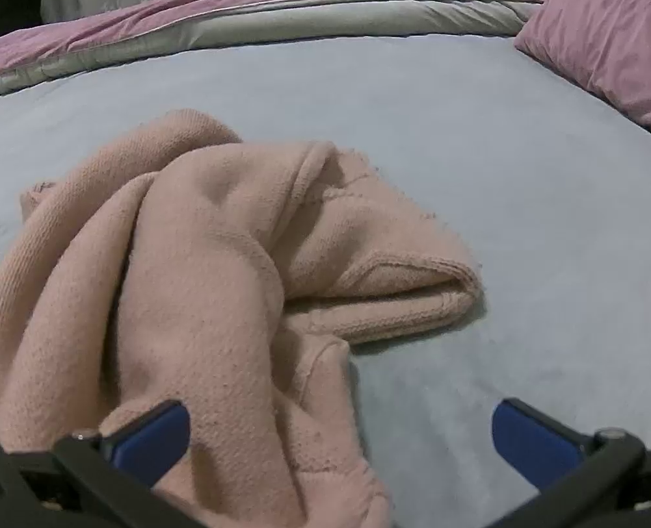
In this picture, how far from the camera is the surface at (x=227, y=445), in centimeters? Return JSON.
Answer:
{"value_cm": 16.6}
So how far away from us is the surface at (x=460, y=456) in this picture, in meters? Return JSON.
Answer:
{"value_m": 0.227}
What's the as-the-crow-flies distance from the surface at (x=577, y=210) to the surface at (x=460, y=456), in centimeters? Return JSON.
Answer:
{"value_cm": 27.3}
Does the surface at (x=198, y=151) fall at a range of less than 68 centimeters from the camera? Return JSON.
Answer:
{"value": true}
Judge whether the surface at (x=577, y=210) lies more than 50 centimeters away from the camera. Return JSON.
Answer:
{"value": false}
